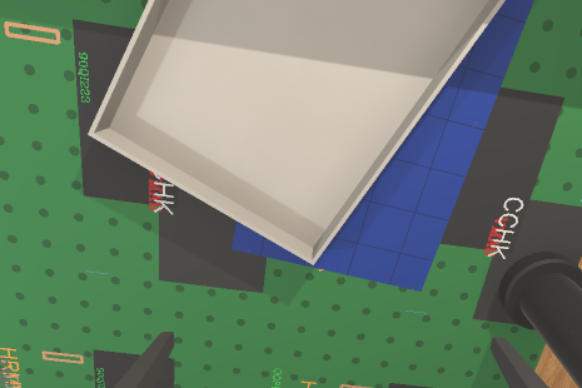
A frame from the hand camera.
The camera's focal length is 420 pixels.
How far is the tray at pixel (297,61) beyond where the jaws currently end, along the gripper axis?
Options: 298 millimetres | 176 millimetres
298 millimetres
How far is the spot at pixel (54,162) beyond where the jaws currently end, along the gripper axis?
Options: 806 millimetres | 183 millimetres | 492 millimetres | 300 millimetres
300 millimetres
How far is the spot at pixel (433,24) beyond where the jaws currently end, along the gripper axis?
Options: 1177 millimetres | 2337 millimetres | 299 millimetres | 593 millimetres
299 millimetres
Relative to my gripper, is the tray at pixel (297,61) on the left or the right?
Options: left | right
left
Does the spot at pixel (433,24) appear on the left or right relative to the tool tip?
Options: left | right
right
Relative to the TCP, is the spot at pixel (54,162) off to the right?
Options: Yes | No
No
